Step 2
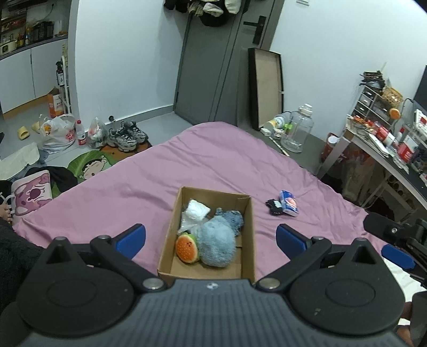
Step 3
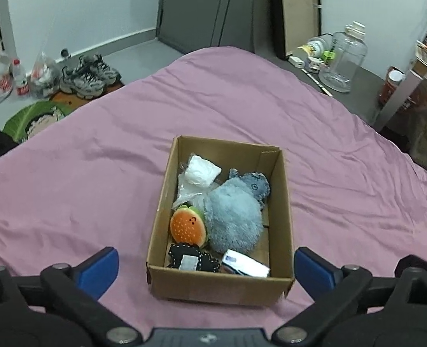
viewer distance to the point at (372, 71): 98.9cm
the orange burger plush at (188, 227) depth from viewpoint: 35.3cm
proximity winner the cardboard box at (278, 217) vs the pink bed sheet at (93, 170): The cardboard box
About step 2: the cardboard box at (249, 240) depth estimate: 35.1cm
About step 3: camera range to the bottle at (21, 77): 107.0cm
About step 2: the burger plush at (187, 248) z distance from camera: 35.0cm
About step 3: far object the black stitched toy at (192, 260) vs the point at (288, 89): The point at (288, 89)
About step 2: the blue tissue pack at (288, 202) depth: 51.4cm
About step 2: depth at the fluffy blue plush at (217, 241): 33.6cm
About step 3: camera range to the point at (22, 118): 105.2cm
